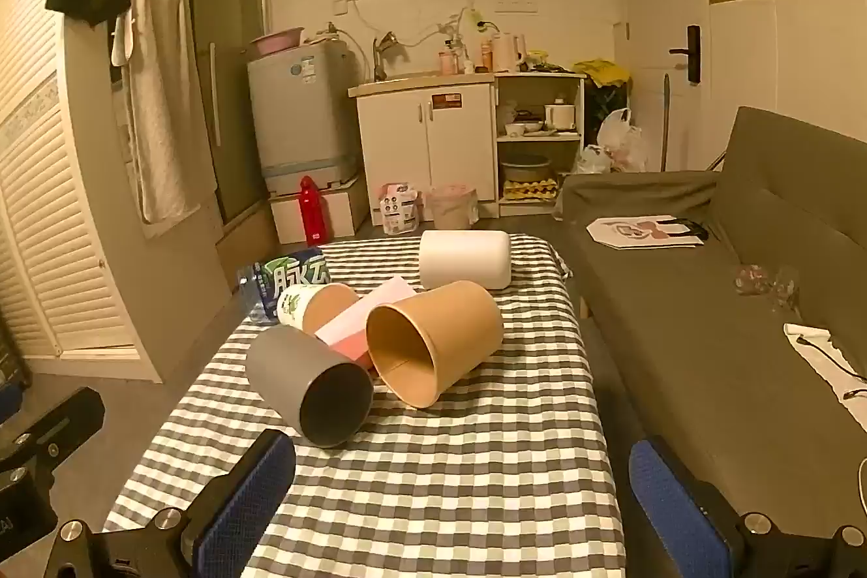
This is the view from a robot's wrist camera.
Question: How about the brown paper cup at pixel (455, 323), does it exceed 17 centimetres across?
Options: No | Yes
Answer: No

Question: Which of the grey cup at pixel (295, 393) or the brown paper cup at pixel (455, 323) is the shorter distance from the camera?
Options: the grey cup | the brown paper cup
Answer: the grey cup

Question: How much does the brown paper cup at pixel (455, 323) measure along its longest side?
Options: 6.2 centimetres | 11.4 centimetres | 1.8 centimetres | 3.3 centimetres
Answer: 11.4 centimetres

